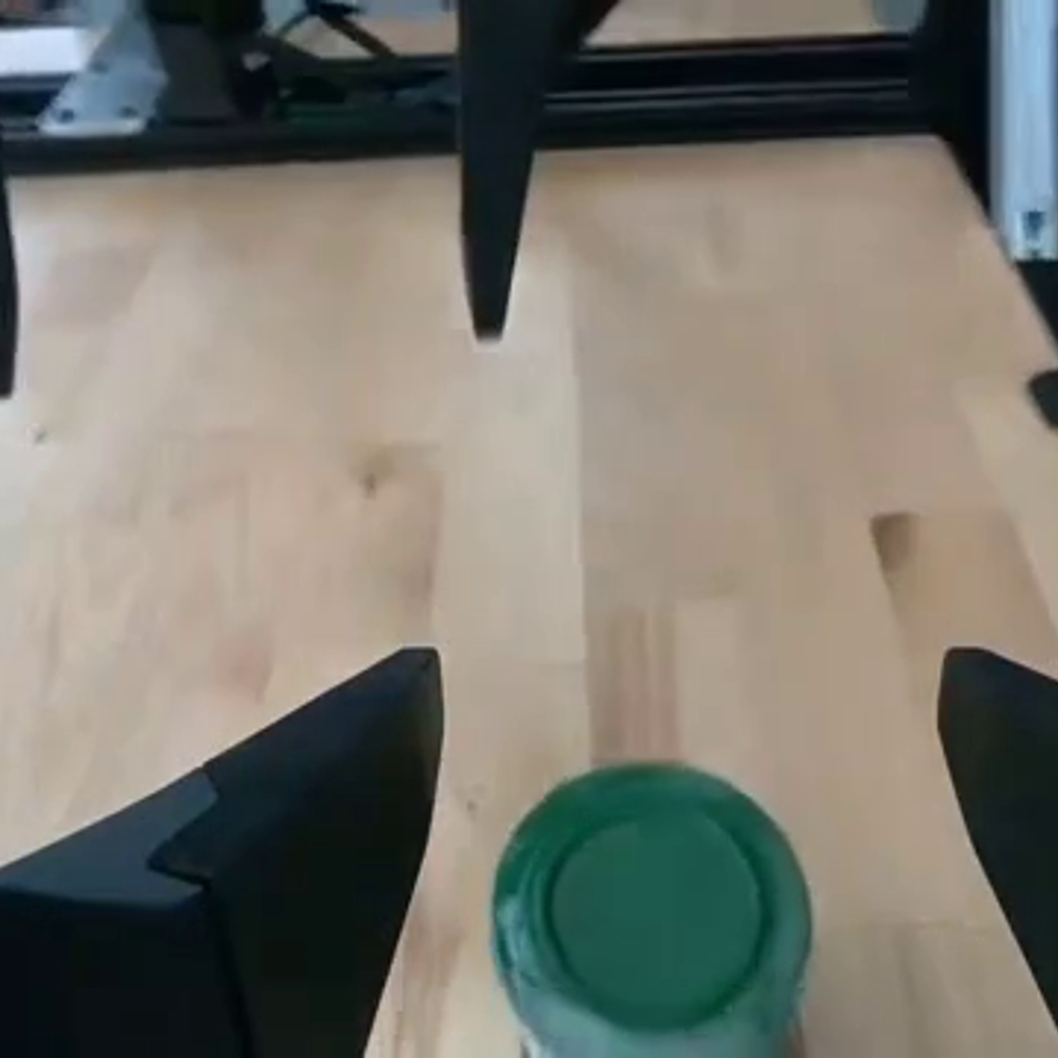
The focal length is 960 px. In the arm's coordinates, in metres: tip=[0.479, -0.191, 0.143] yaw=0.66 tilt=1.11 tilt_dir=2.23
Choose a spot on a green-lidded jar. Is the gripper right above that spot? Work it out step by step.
Green-lidded jar: pixel (653, 912)
Spot straight below the gripper: (669, 848)
Offset right in the image ≈ -0.002 m
Offset up in the image ≈ -0.009 m
Image right, in the arm's axes = (cos(yaw), sin(yaw)) = (cos(0.66), sin(0.66)) = (0.790, 0.613)
Image up, in the arm's axes = (-sin(yaw), cos(yaw)) = (-0.613, 0.790)
Move = offset right · image right + offset up · image up = -0.002 · (0.790, 0.613) + (-0.009) · (-0.613, 0.790) = (0.004, -0.008) m
New position = tip + move = (0.479, -0.191) + (0.004, -0.008) = (0.483, -0.199) m
Distance to move = √(0.004² + (-0.008)²) = 0.009 m
Lined up (within 0.02 m)? 0.009 < 0.02, so yes
